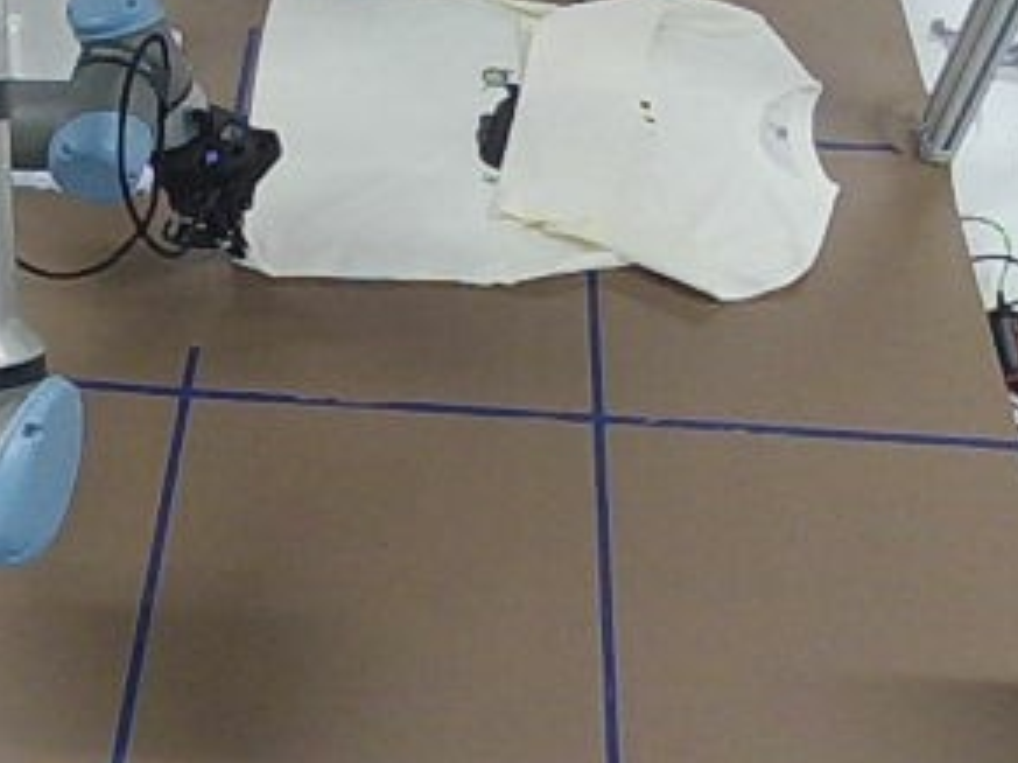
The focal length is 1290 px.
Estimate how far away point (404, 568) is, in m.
1.147
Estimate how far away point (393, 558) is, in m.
1.151
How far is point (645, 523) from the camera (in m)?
1.177
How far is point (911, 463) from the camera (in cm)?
121.4
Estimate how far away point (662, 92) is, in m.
1.509
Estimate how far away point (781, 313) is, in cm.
131.5
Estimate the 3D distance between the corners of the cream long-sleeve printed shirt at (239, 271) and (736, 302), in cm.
51.2
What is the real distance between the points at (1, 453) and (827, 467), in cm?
80.1
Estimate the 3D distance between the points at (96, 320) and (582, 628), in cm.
57.1
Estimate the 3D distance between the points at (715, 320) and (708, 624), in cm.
35.1
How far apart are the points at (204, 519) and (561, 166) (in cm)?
58.9
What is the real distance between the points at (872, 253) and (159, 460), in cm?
77.7
